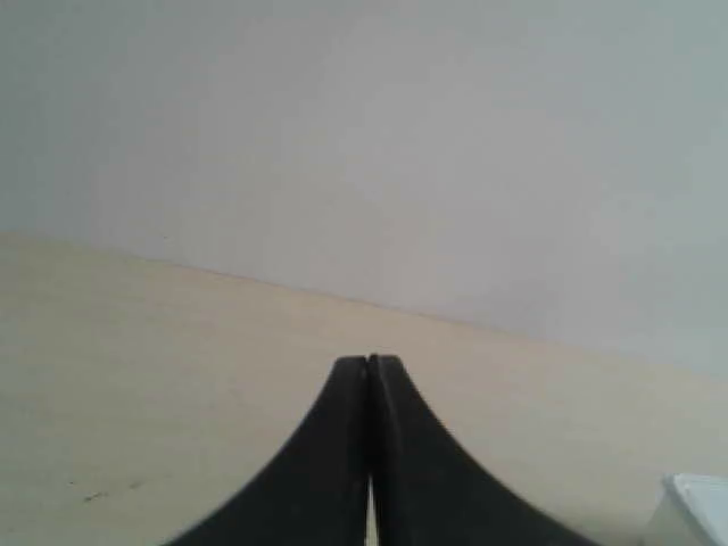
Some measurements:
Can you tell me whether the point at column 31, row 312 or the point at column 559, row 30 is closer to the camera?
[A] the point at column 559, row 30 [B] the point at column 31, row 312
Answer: [B] the point at column 31, row 312
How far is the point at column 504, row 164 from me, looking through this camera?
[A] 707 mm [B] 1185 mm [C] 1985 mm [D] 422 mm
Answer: [A] 707 mm
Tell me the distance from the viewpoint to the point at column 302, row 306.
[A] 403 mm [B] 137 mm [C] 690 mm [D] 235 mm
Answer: [C] 690 mm
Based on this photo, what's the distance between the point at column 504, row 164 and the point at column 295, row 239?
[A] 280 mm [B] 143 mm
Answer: [A] 280 mm
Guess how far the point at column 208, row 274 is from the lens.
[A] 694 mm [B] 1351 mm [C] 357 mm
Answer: [A] 694 mm
